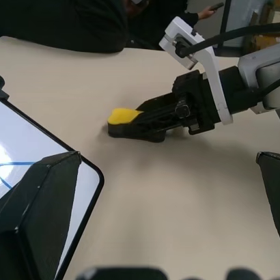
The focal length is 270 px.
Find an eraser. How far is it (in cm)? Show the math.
Position in the image: (124, 116)
Edge pixels: (135, 138), (138, 110)
Apparent size = √((138 − 135)² + (138 − 110)²) = 28 px
True size ≈ 3.5 cm
Depth = focal length × true size ÷ apparent size = 270 × 3.5 ÷ 28 = 33.8 cm
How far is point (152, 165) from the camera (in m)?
0.30
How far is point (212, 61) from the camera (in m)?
0.25
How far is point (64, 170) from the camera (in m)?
0.09
